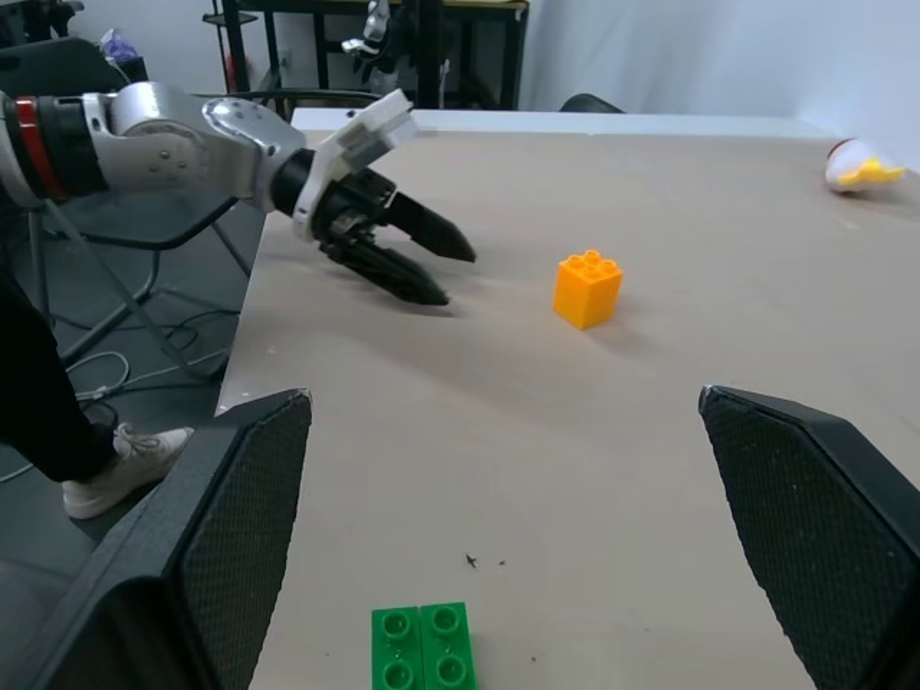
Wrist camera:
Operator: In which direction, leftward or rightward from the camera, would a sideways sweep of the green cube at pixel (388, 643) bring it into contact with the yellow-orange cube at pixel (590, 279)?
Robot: Rightward.
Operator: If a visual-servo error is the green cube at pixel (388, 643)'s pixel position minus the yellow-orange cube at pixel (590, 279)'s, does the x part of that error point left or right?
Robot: Left.
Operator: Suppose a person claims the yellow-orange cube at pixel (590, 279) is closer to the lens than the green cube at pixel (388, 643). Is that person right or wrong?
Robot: Wrong.
